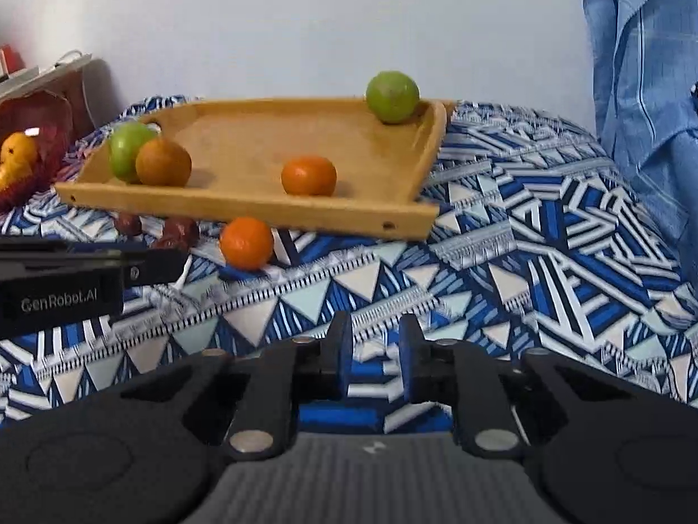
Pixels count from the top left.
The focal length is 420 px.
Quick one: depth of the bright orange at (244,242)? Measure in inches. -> 9.9 inches.
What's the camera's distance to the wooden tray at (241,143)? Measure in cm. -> 43.1 centimetres.
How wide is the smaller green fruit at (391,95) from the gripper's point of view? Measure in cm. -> 5.8 centimetres.
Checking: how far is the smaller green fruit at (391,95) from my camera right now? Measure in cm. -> 42.6 centimetres.
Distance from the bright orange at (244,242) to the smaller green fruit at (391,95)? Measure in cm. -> 24.6 centimetres.
